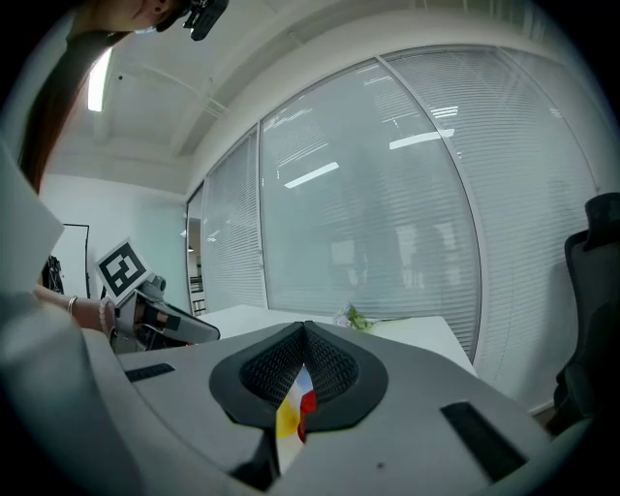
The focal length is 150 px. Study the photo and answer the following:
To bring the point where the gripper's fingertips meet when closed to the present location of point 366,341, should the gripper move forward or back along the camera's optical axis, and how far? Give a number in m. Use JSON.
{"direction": "back", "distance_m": 0.037}

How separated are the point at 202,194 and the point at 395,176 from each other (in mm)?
1994

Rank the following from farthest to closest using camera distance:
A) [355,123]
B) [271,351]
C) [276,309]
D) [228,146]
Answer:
[228,146], [276,309], [355,123], [271,351]

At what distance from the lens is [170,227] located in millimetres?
1811

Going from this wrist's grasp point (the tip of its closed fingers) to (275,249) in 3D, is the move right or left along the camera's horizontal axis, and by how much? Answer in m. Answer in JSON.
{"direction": "left", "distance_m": 0.179}

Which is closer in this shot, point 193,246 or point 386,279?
point 386,279

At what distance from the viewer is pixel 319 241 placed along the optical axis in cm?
71.2

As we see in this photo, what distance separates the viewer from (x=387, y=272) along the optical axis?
21.41 inches

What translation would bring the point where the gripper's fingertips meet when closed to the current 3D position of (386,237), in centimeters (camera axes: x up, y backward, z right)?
(9.5, -44.5, 33.0)

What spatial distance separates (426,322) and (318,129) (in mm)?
1082

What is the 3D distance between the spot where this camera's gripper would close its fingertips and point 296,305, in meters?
0.719

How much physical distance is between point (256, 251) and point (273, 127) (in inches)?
38.21

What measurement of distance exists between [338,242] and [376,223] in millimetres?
187

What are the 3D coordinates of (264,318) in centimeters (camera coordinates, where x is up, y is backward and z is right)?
(-36.7, -70.7, -21.8)

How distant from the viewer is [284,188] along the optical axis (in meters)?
0.843

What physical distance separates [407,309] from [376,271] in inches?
7.95

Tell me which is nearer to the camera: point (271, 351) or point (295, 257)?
point (271, 351)

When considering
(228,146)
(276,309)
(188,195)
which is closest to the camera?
(276,309)

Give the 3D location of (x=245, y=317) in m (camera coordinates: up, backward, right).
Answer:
(-0.384, -0.734, -0.339)

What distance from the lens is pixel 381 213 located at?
562 millimetres

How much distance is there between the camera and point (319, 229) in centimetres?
71.3

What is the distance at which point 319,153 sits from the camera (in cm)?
72.1

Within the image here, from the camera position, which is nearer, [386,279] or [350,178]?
[386,279]

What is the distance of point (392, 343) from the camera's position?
6.3 cm

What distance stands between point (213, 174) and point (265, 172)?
1051 mm

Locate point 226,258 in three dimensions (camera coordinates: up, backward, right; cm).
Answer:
(-8.8, -117.5, -69.8)

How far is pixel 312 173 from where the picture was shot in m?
0.742
